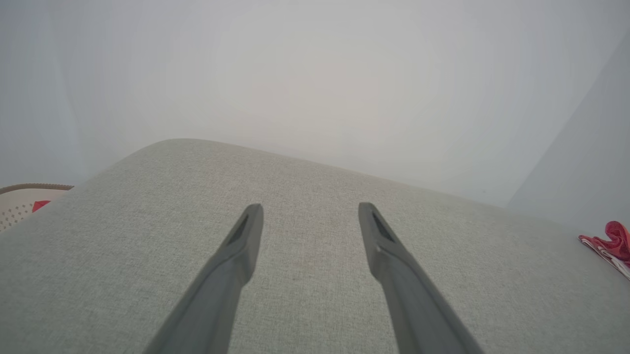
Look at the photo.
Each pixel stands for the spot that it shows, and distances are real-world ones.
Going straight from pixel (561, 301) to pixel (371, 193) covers 25.1 centimetres.
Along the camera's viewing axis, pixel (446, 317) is 5.4 centimetres out.
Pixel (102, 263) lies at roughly 21.3 centimetres from the camera.
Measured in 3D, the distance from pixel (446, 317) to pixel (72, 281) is 28.4 centimetres.
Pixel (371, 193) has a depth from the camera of 37.2 centimetres.
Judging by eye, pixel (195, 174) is 35.0 centimetres from the camera.
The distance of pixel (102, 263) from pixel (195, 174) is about 16.0 centimetres.
